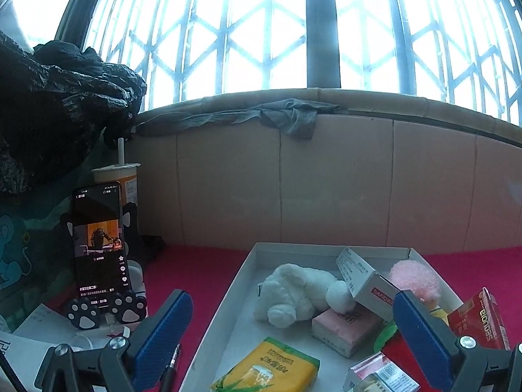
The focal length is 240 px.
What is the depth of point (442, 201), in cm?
38.7
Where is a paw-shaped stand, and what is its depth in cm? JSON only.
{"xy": [128, 307], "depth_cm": 19.8}
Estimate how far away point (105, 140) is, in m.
0.325
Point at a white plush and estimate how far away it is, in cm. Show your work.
Location: (294, 293)
Opposite edges: (257, 303), (343, 281)
Span in the image = sqrt((343 - 257)^2 + (303 - 281)^2) = 89 px
True span ≈ 8.9 cm
Distance = focal length * true span / span in the image = 240 * 8.9 / 89 = 24.0 cm
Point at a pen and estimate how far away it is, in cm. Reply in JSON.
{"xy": [169, 374], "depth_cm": 15.6}
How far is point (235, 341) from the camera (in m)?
0.213
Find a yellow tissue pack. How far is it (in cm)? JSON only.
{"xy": [264, 386], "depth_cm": 13.6}
